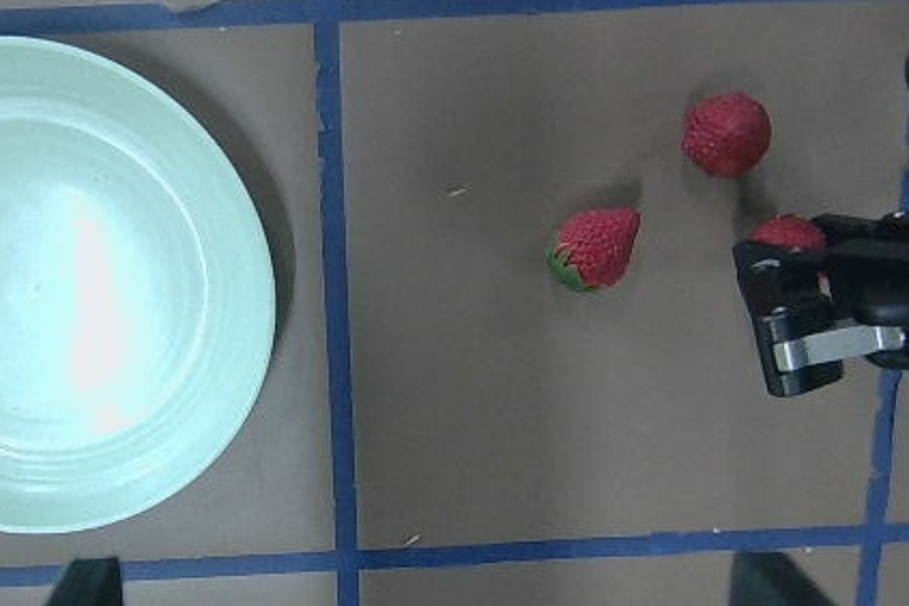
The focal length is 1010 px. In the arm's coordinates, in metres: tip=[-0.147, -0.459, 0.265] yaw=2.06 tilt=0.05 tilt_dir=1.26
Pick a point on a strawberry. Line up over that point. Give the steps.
Strawberry: pixel (589, 254)
Where the gripper would land: (369, 267)
Offset right in the picture: about 0.085 m
Offset up in the picture: about 0.009 m
Picture right, in the arm's axes = (cos(yaw), sin(yaw)) = (cos(2.06), sin(2.06)) = (-0.470, 0.883)
Picture up, in the arm's axes = (-sin(yaw), cos(yaw)) = (-0.883, -0.470)
Move = offset right * picture right + offset up * picture up = 0.085 * (-0.470, 0.883) + 0.009 * (-0.883, -0.470) = (-0.048, 0.071) m
Target = tip + move = (-0.147, -0.459) + (-0.048, 0.071) = (-0.195, -0.388) m
Distance to move = sqrt((-0.048)^2 + 0.071^2) = 0.086 m
Lined up already (within 0.02 m)? 0.086 >= 0.02, so no
